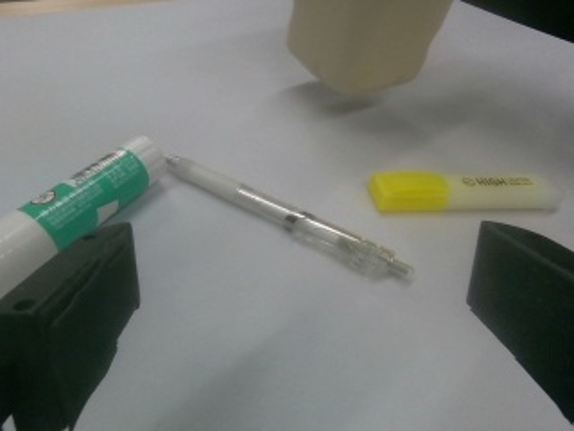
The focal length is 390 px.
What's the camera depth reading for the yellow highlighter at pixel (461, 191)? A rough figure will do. 22 centimetres.
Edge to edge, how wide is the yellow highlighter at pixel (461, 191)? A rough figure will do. 2 centimetres.
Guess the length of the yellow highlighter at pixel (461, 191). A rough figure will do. 12 centimetres.
